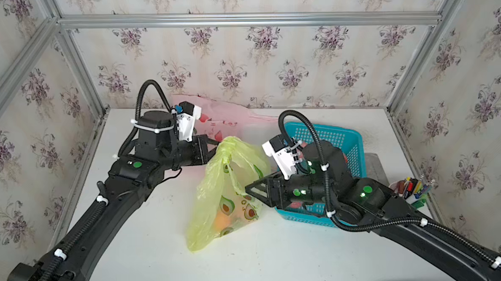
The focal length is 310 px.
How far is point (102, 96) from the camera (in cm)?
119.6
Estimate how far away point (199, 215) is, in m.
0.77
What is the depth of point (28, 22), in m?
0.84
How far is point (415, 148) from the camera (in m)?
1.15
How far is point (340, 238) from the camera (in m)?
0.89
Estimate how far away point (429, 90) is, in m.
1.05
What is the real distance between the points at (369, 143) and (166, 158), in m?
0.79
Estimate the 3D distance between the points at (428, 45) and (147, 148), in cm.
96.9
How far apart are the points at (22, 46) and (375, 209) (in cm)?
93.6
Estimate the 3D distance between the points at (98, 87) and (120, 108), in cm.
11.3
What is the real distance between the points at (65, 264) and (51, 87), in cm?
70.2
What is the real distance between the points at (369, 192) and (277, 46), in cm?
68.9
